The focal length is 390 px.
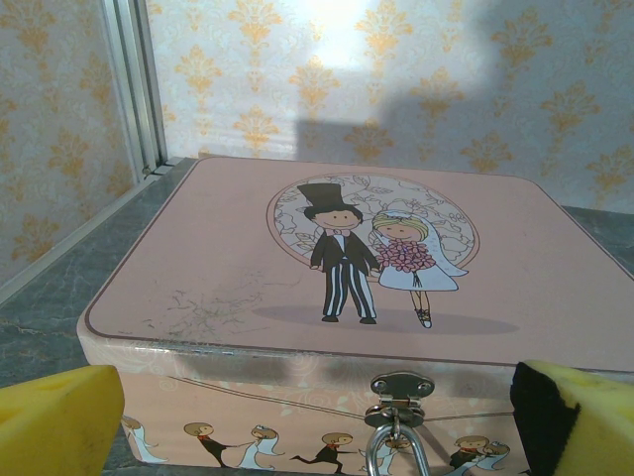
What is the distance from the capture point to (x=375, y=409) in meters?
0.147

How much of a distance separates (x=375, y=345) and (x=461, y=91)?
1.258 feet

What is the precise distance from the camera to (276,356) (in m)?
0.137

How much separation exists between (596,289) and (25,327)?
326 millimetres

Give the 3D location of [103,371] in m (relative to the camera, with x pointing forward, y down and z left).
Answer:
(0.087, 0.030, 0.047)

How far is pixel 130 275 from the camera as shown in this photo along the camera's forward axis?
0.547 ft

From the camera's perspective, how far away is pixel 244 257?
183 mm

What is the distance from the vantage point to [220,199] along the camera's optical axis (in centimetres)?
22.7

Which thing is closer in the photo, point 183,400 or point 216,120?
point 183,400

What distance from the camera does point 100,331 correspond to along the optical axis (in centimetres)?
14.0

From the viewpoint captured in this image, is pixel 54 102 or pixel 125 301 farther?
pixel 54 102

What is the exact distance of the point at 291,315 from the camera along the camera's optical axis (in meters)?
0.152

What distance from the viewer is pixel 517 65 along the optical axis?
0.411 meters

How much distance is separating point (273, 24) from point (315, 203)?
302 mm

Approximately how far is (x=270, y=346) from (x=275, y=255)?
2.16 inches

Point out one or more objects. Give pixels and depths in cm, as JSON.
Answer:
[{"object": "padlock", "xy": [373, 461], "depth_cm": 14.6}]

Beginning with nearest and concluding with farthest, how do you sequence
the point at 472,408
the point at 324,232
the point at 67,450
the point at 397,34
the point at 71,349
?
the point at 67,450
the point at 472,408
the point at 324,232
the point at 71,349
the point at 397,34

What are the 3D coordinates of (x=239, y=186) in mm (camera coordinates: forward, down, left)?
(243, -32, 45)
